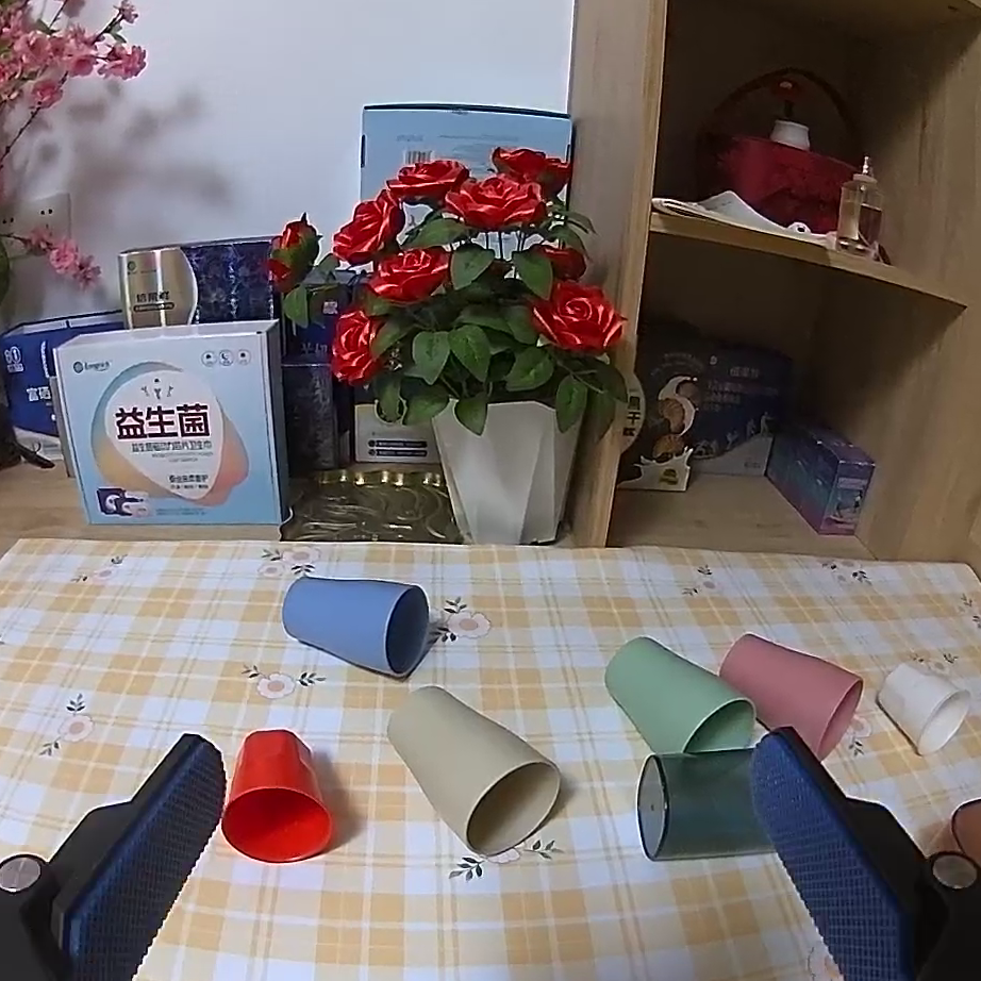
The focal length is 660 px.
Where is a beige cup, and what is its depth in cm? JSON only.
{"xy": [479, 774], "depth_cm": 34.7}
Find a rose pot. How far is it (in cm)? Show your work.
Position in the image: (509, 477)
Endpoints: (445, 472), (570, 472)
Apparent size = 570 - 445 = 125 px
True size: about 13.2 cm
Distance = focal length * true size / apparent size = 660 * 13.2 / 125 = 69.7 cm
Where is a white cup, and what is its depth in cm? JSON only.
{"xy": [928, 707], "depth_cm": 42.3}
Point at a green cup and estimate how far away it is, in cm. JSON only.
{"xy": [692, 798], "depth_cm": 34.3}
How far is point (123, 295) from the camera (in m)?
0.698
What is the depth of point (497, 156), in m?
0.540
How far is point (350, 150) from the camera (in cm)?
78.0
